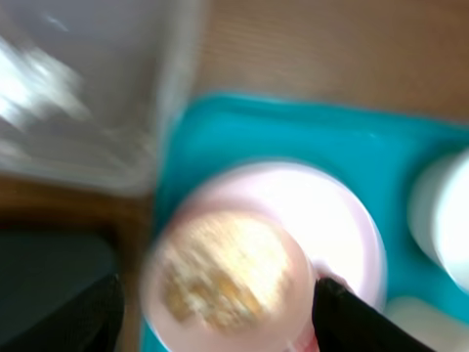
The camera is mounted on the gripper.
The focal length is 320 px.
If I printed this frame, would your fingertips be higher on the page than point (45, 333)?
yes
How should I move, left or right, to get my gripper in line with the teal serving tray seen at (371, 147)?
right
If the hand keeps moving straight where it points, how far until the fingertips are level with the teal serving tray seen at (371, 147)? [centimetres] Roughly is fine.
roughly 18 cm
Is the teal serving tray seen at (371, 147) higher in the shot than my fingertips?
yes
